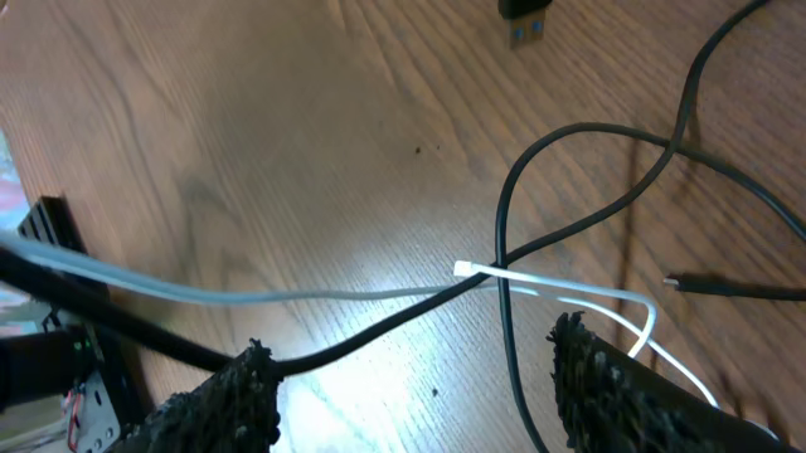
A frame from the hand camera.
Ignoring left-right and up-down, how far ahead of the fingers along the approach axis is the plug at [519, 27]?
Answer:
23.8cm forward.
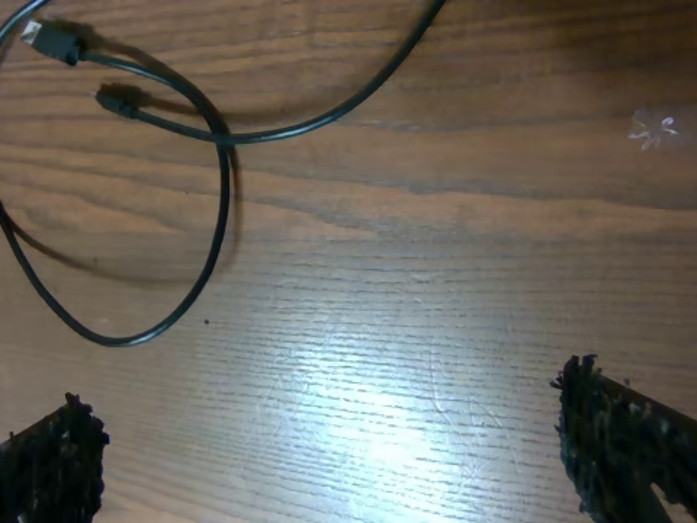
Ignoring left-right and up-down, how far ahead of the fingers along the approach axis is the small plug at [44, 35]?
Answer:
18.9cm forward.
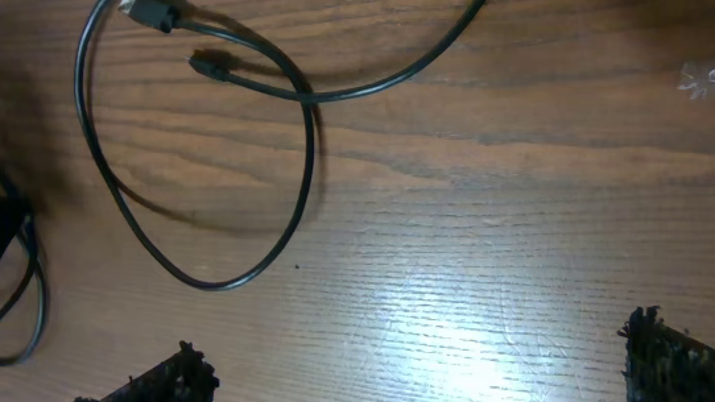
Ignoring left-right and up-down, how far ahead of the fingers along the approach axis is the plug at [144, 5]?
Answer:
18.6cm forward.
